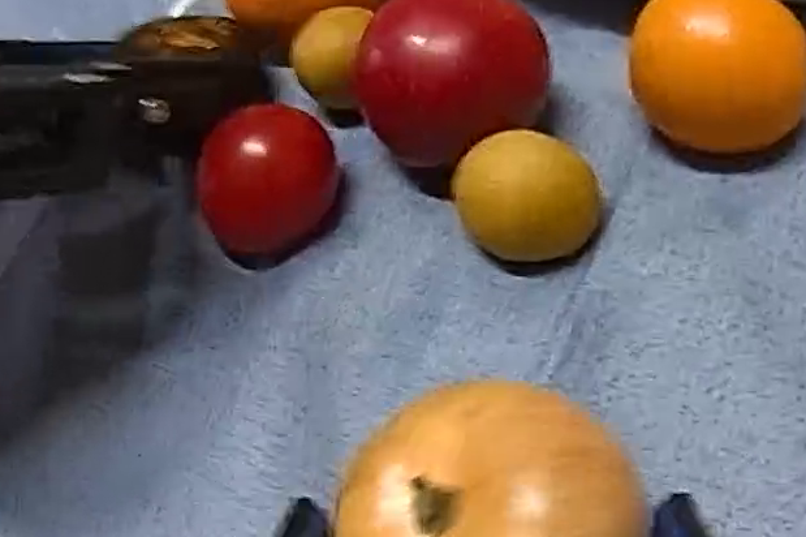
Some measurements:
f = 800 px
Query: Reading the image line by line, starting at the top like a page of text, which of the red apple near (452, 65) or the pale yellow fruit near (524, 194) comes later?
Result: The pale yellow fruit
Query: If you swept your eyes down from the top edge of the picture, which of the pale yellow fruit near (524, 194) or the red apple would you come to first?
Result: The red apple
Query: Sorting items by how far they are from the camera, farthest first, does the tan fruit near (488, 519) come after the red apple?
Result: Yes
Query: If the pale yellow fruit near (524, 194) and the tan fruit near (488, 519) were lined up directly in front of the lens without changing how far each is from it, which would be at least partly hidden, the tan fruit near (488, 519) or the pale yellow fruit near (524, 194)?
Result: The pale yellow fruit
